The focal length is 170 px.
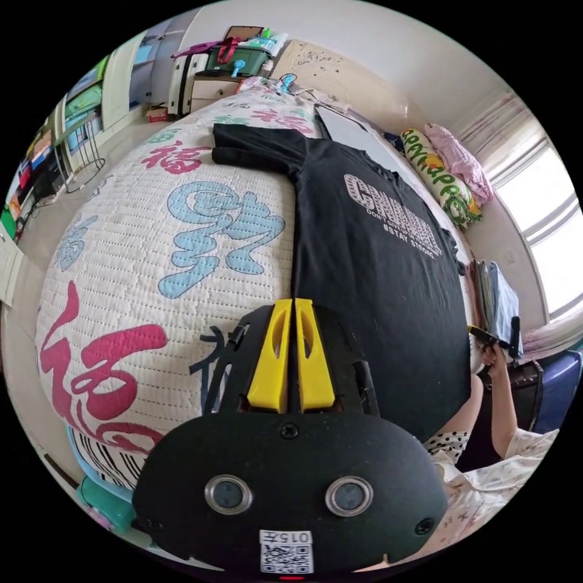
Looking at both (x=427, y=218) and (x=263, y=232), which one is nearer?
(x=263, y=232)

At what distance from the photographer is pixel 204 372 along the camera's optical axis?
0.156m

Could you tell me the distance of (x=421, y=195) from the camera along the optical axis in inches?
30.35

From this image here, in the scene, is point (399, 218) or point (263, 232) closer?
point (263, 232)

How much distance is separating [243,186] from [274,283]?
20.2 centimetres

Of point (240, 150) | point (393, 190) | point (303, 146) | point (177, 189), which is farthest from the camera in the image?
point (393, 190)

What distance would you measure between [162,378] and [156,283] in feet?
0.359

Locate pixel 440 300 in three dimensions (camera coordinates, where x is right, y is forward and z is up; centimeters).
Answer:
(41.3, 37.5, -1.3)

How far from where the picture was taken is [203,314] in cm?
18.2

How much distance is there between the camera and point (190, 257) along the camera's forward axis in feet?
0.646

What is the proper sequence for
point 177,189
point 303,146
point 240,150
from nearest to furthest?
1. point 177,189
2. point 240,150
3. point 303,146

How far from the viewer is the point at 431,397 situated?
0.850ft

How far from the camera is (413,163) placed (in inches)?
48.14

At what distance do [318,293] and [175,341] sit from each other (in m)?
0.190

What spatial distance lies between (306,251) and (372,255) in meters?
0.143

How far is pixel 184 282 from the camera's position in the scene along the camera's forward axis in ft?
0.604

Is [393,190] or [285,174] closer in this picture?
[285,174]

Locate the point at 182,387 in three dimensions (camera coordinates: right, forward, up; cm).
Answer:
(-11.6, 13.9, -9.4)

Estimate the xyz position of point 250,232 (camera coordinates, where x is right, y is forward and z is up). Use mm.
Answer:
(-68, 246, 99)

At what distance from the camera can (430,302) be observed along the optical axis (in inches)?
13.64

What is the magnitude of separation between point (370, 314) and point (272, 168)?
334 mm

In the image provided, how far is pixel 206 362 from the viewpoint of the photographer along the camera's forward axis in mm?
161

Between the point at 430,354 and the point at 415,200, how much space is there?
2.186ft
